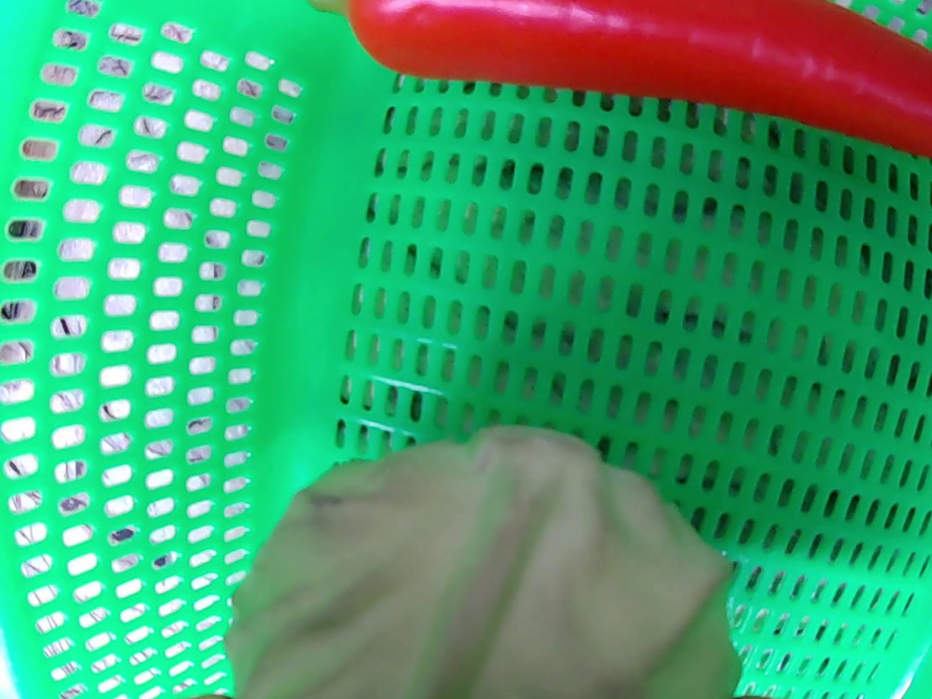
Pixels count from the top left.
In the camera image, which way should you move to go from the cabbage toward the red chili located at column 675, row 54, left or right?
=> Right.
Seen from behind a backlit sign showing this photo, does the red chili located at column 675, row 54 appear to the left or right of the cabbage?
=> Left.
